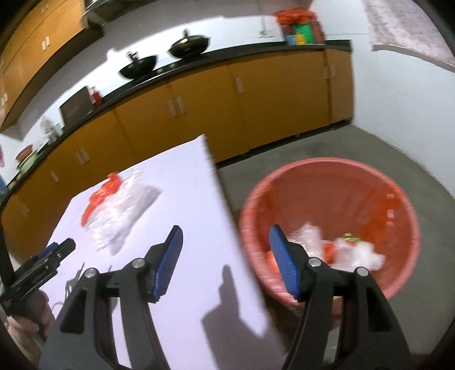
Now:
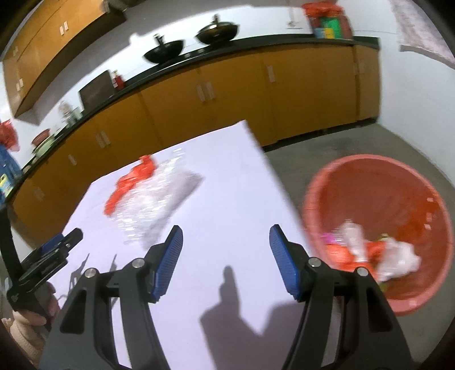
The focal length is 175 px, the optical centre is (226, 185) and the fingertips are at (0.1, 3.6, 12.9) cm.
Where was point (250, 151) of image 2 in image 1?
[201, 165]
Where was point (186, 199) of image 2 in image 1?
[146, 210]
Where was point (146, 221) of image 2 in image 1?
[112, 231]
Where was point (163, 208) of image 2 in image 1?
[126, 219]
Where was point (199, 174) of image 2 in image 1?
[158, 188]
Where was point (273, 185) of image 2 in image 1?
[215, 195]
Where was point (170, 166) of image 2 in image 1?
[129, 183]
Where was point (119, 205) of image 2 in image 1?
[92, 218]
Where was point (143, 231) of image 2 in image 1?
[110, 239]
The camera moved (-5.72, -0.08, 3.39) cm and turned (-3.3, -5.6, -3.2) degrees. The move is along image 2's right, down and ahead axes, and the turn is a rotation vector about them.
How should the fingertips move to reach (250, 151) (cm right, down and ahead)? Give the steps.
In image 1: (201, 165)
Lens distortion: small
Corrected for the turn = (201, 165) rotated by (3.3, 5.6, 3.2) degrees = (220, 154)
Parallax in x = 220 - 250 = -30 px
Pixels from centre = 220 - 226 = -6 px
Depth = (focal length * move right - pixels from centre * move ahead) / parallax = (175 * (-5.72) - (-6) * 3.39) / (-30) = (-1001 - (-20.34)) / (-30) = -980.66 / (-30) = 32.7 cm
Right of the camera = (x - centre x) * depth / focal length = (250 - 226) * 32.7 / 175 = 4.5 cm
Down from the camera = (y - centre y) * depth / focal length = (151 - 185) * 32.7 / 175 = -6.4 cm
From the fingertips = (right, down, depth) - fingertips = (4.5, -6.4, 32.7) - (0.1, 3.6, 12.9) = (4.4, -10.0, 19.8) cm
Would closing now pinch that exact spot? no
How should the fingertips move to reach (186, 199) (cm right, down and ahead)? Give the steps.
In image 1: (146, 210)
Lens distortion: too large to triangulate
Estimated depth ~ 29.2 cm
Right of the camera = (x - centre x) * depth / focal length = (186 - 226) * 29.2 / 175 = -6.7 cm
Down from the camera = (y - centre y) * depth / focal length = (199 - 185) * 29.2 / 175 = 2.3 cm
From the fingertips = (right, down, depth) - fingertips = (-6.7, 2.3, 29.2) - (0.1, 3.6, 12.9) = (-6.8, -1.3, 16.3) cm
Would closing now pinch that exact spot? no
